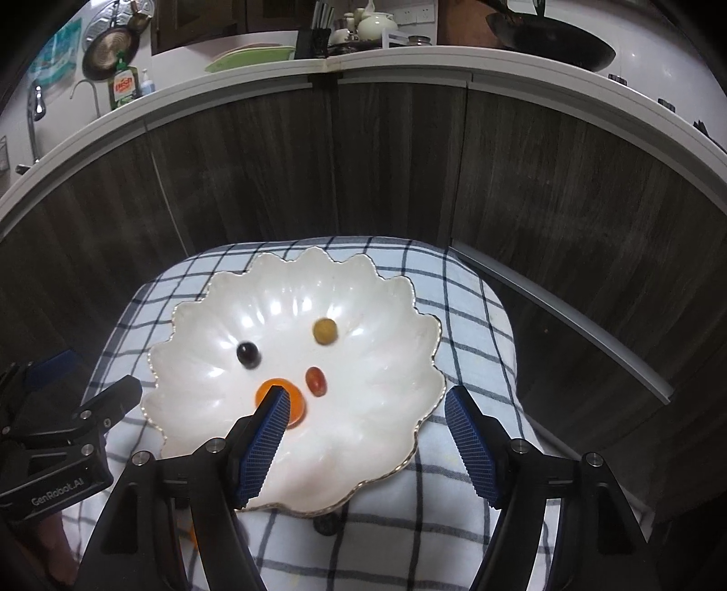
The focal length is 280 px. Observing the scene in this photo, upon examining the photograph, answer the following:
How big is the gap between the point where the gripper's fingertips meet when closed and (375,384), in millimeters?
142

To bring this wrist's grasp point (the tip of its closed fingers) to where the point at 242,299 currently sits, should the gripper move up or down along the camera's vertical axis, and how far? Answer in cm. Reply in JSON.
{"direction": "up", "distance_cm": 5.4}

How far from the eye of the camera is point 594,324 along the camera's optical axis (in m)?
0.377

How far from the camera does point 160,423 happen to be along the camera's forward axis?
18.1 centimetres

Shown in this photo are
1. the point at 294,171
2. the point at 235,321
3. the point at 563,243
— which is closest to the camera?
the point at 235,321

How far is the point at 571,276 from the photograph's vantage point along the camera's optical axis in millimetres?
379

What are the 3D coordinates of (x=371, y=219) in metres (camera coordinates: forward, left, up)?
(0.705, -0.010, 0.246)

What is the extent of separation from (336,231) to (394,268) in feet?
1.652

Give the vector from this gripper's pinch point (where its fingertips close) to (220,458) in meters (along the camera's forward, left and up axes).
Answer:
(-0.062, 0.045, -0.007)

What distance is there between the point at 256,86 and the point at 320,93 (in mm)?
173

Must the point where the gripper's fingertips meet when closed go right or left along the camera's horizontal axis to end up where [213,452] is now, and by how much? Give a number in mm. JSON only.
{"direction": "left", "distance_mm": 49}

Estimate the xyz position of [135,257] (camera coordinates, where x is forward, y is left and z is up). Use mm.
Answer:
(439, 502, 123)

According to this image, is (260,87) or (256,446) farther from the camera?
(260,87)

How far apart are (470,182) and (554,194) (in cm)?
15.9

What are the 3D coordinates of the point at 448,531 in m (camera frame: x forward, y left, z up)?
(0.169, -0.065, -0.176)

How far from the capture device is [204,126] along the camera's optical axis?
403 millimetres

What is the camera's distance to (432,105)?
393mm

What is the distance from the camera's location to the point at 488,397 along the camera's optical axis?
0.252 meters

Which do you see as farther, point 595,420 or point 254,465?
point 595,420

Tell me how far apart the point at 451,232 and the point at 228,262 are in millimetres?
431

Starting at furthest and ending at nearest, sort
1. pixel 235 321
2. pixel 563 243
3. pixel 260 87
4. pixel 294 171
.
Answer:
pixel 294 171, pixel 260 87, pixel 563 243, pixel 235 321

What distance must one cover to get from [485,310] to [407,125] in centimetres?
39.4

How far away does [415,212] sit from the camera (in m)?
0.581

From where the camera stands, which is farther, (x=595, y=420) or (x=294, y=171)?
(x=294, y=171)

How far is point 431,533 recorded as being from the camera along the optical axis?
0.170 meters

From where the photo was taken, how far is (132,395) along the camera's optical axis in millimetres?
115

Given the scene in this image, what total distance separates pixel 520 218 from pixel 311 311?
0.371 meters
